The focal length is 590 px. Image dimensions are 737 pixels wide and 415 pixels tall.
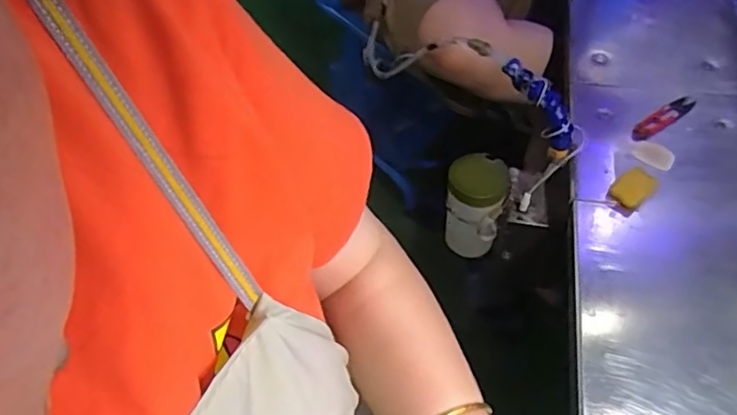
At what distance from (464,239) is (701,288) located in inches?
11.57

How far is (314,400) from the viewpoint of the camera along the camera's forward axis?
26.9 cm

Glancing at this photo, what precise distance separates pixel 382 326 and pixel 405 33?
2.109 ft

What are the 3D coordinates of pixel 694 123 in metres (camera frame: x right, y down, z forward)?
(0.403, -0.103, 0.731)

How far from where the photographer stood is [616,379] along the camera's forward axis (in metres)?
0.56

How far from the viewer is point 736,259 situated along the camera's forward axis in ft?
2.05

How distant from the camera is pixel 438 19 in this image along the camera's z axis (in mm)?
850

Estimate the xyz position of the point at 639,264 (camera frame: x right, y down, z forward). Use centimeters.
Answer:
(29.0, 6.1, 63.4)

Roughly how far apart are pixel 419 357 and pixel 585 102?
0.54 meters

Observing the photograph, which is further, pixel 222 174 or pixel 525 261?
pixel 525 261

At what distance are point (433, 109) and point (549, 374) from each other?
720 millimetres

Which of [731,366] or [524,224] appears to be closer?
[731,366]

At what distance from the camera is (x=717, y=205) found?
2.191 feet

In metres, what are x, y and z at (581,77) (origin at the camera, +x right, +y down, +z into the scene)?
(0.287, -0.176, 0.797)

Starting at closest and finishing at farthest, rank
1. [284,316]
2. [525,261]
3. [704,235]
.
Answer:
[284,316] < [704,235] < [525,261]

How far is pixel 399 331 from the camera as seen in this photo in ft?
1.17

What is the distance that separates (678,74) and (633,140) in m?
0.14

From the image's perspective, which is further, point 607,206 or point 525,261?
point 525,261

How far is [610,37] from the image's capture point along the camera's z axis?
84.1cm

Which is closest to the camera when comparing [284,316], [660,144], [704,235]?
[284,316]

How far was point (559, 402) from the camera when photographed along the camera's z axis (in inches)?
37.04

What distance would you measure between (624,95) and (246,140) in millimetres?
671

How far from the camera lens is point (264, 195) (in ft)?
0.81
